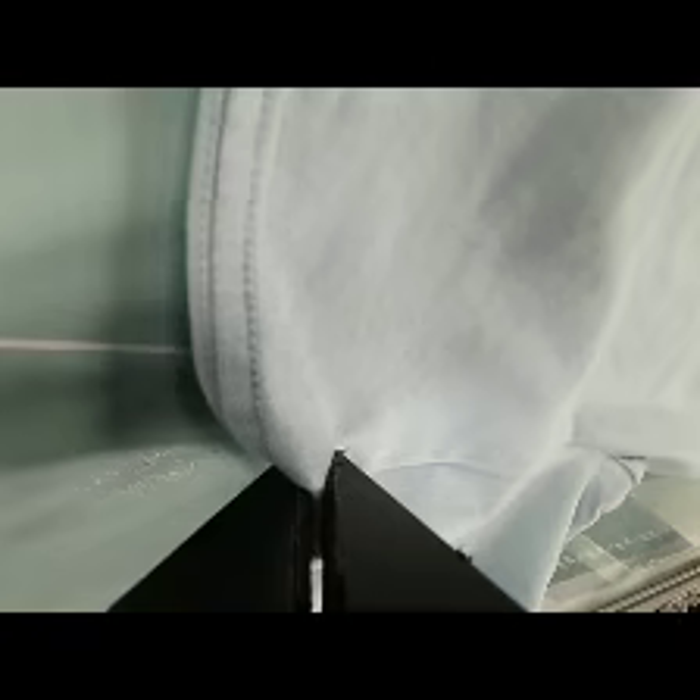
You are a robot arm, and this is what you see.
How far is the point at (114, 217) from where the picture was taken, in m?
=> Somewhere near 0.111 meters.
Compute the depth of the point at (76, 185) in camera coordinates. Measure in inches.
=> Close to 4.2 inches.
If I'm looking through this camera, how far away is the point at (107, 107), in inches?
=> Depth: 4.0 inches.
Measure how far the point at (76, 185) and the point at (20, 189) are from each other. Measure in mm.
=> Close to 8 millimeters.
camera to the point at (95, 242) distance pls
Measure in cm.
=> 11.2 centimeters or so.
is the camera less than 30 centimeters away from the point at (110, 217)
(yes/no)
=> Yes
